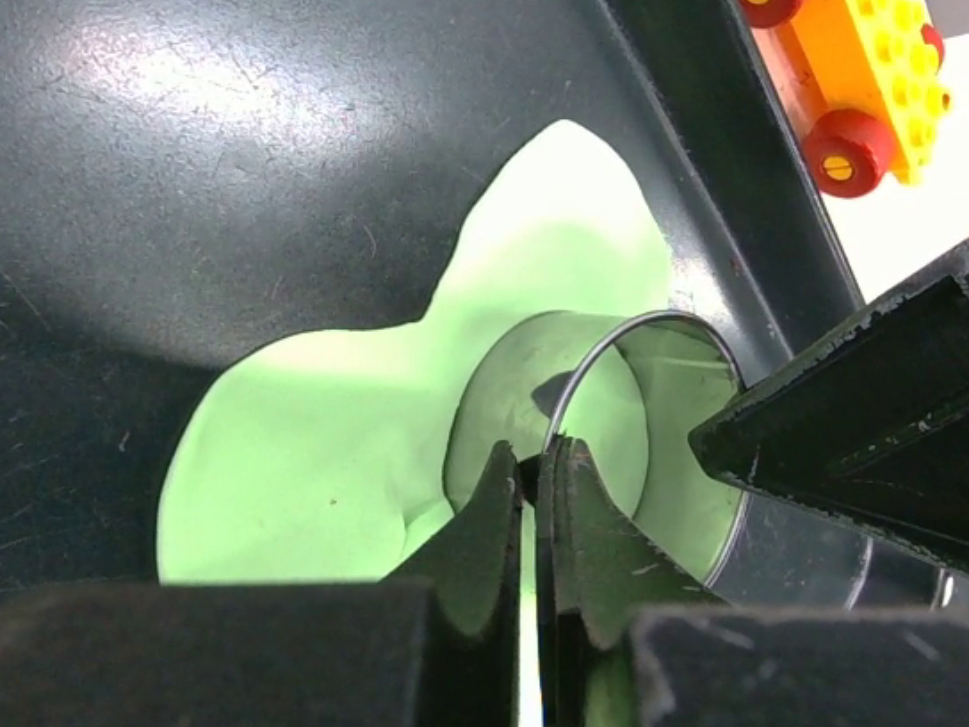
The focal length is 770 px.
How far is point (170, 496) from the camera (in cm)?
13.4
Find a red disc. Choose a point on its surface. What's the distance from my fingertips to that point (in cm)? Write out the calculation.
Where the fingertips would meet: at (545, 458), depth: about 14.9 cm
Red disc: at (850, 143), depth: about 23.7 cm
Ahead = object depth - fingertip depth = 23.7 - 14.9 = 8.8 cm
Right of the fingertips: about 9.4 cm
Down from the fingertips: about -8.6 cm
Total distance = sqrt(ahead^2 + right^2 + down^2) = sqrt(8.8^2 + 9.4^2 + (-8.6)^2) = 15.5 cm
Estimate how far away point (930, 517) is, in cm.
15.2
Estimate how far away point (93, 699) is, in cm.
3.1
